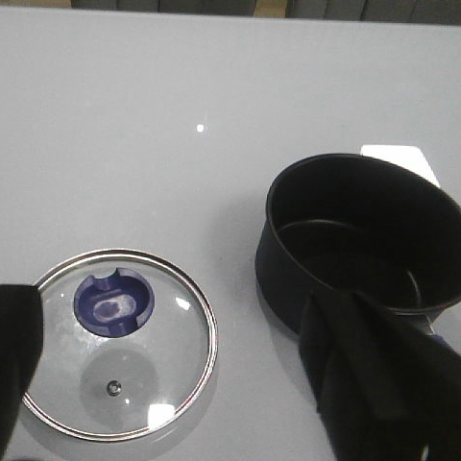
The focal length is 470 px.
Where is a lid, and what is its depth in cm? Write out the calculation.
Position in the image: (127, 360)
Edge pixels: (113, 441), (133, 250)
Span in pixels = √((133 - 113)² + (441 - 250)²) = 192 px
Real span ≈ 17.1 cm
Depth = focal length · real span / span in pixels = 470 · 17.1 / 192 = 41.9 cm
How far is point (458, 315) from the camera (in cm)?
42.9
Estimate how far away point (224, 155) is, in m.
0.568
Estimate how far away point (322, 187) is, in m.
0.459
